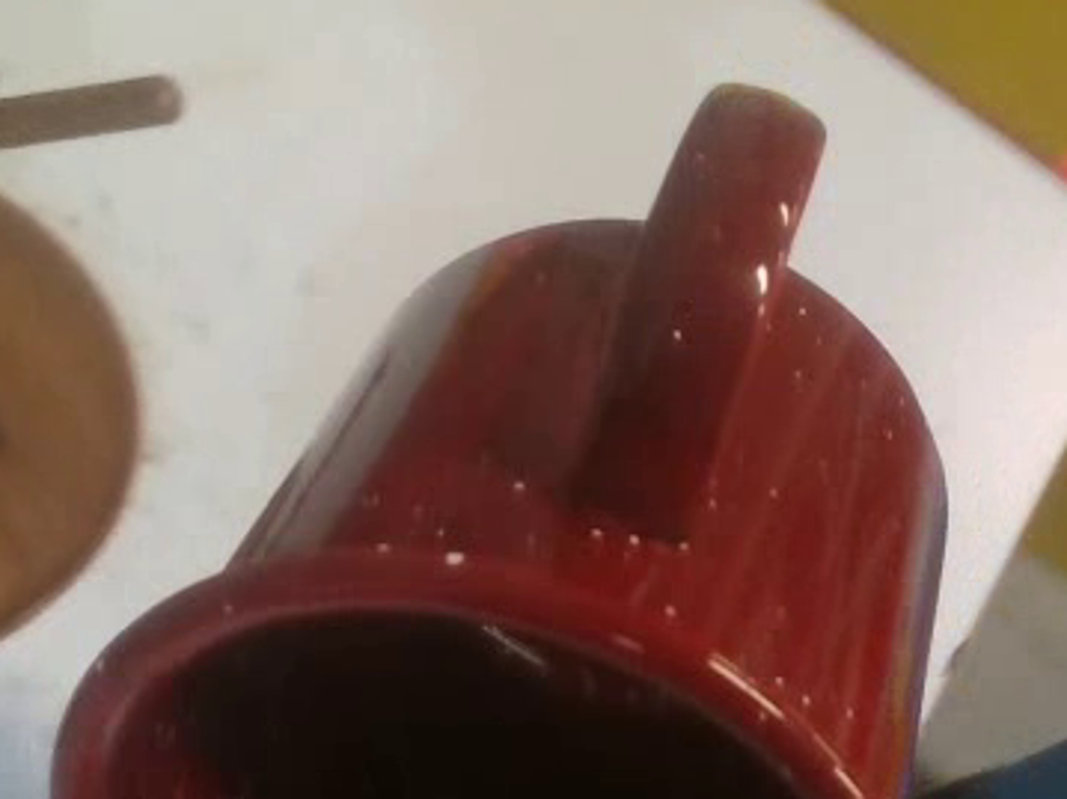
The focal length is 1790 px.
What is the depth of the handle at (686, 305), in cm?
15.9
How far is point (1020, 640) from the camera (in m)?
1.37
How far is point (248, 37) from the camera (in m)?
0.53
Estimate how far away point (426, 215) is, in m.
0.53
